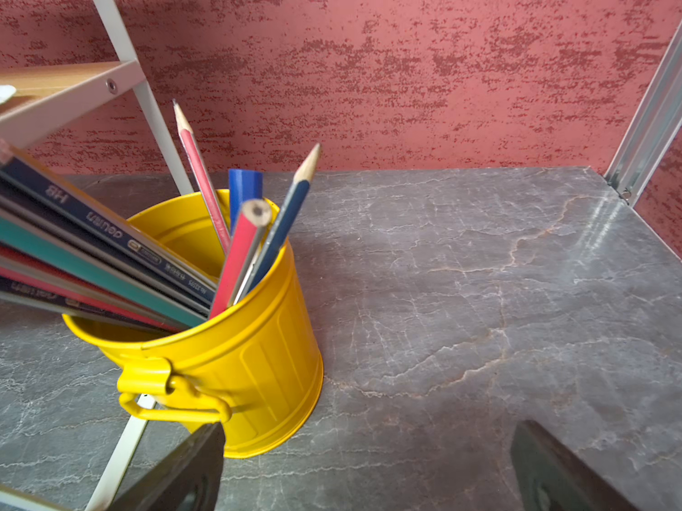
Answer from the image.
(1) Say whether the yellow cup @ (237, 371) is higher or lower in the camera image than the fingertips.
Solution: Higher.
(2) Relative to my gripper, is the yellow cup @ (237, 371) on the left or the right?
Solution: Left.
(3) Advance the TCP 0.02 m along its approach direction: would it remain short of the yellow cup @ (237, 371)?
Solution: Yes.
